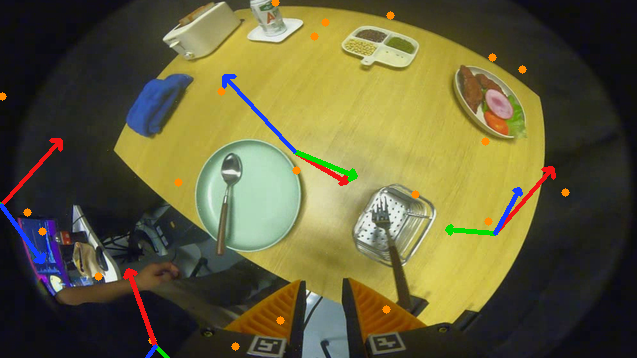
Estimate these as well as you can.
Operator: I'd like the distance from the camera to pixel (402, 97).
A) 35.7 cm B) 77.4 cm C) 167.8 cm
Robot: A)
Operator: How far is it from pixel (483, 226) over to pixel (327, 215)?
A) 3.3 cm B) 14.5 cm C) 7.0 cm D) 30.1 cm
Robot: D)
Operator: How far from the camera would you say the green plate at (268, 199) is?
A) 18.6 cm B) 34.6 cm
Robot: B)
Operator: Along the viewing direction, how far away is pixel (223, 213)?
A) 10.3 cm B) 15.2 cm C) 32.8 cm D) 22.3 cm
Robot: C)
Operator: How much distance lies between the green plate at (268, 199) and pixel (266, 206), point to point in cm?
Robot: 1.3 cm.
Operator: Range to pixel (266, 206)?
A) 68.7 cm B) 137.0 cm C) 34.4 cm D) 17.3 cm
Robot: C)
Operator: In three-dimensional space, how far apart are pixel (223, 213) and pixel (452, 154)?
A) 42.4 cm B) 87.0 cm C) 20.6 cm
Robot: A)
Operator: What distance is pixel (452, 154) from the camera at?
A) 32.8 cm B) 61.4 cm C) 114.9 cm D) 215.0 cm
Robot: A)
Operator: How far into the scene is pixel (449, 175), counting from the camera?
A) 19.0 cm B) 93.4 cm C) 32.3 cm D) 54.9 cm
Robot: C)
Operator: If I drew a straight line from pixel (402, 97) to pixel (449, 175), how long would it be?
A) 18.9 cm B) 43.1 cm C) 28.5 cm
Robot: A)
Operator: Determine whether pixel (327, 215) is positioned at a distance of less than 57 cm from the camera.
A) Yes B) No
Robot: A)
